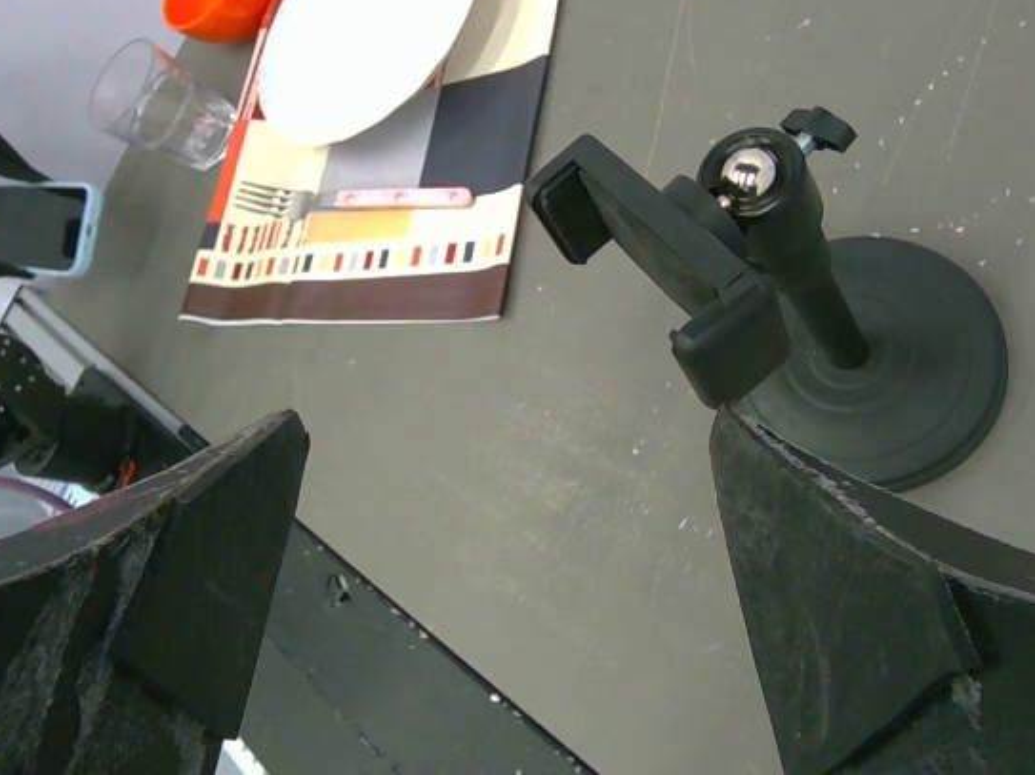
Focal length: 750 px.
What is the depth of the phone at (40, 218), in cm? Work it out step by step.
Real span ≈ 7.5 cm
Endpoints: (30, 270), (47, 182)
Apparent span = sqrt((47 - 30)^2 + (270 - 182)^2) = 90 px
Distance from the camera = focal length * real span / apparent span = 750 * 7.5 / 90 = 62.5 cm
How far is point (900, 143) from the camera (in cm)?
34.4
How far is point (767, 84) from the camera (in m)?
0.391
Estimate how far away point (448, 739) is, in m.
0.365
